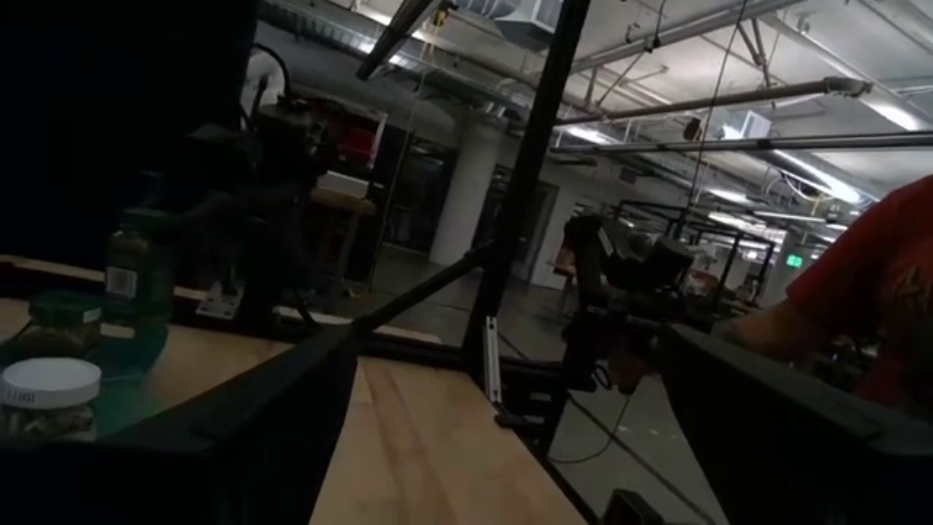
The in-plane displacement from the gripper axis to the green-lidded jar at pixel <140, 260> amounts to 30.7 centimetres to the left and 8.2 centimetres down.
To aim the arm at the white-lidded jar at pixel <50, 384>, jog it 25.6 centimetres to the left and 10.2 centimetres down.
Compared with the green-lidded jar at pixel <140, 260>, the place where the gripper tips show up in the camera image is lower.
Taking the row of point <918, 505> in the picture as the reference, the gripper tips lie above it.
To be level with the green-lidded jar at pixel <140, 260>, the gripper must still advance 29.9 centimetres.
